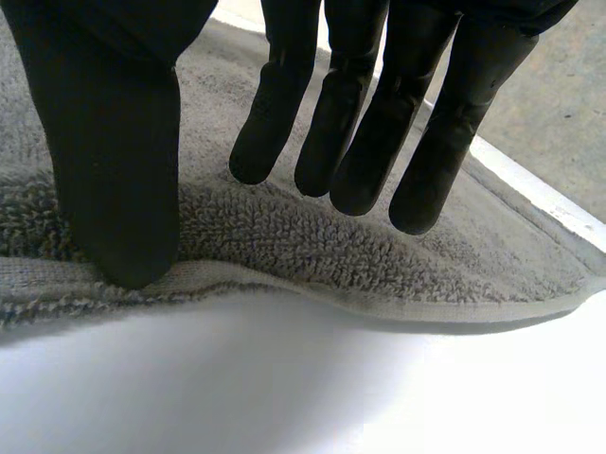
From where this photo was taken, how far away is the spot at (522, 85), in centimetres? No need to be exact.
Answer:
Maybe 65 cm.
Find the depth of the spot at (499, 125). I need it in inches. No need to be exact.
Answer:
Roughly 27 in.
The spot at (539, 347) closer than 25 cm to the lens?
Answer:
Yes
